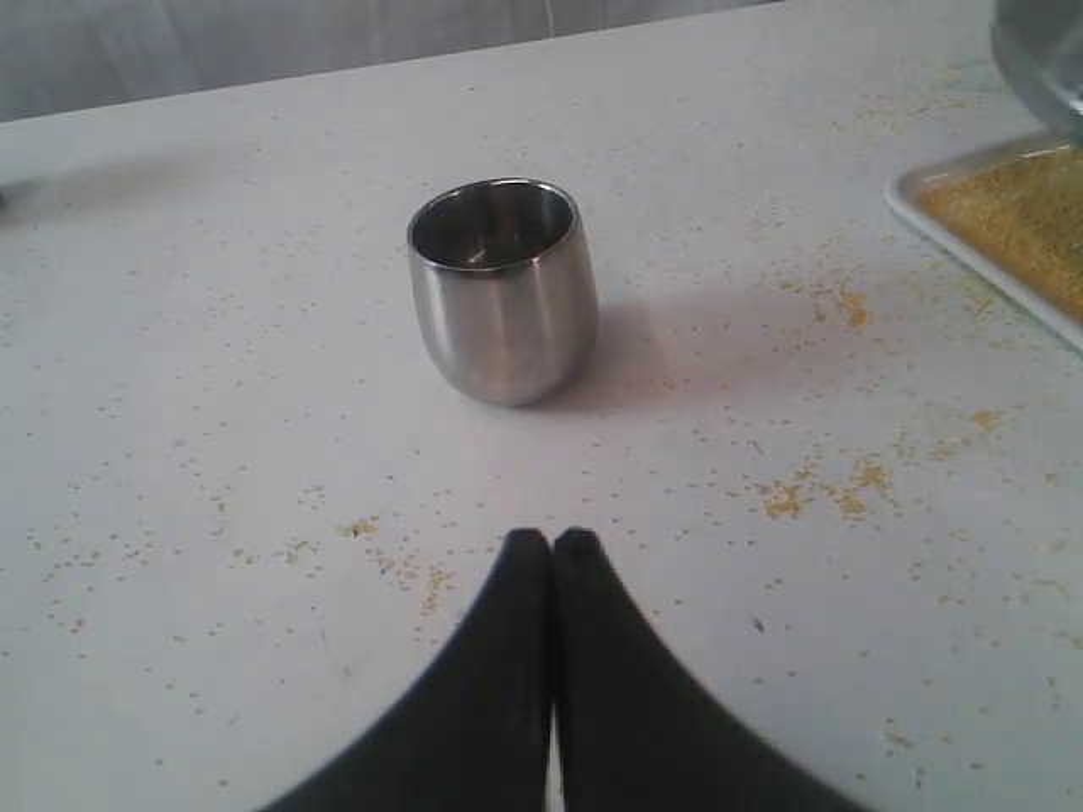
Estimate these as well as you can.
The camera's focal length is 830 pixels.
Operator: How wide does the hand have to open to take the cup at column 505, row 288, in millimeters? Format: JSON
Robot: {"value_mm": 73}
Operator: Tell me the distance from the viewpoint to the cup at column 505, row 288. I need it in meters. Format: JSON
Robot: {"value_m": 0.305}
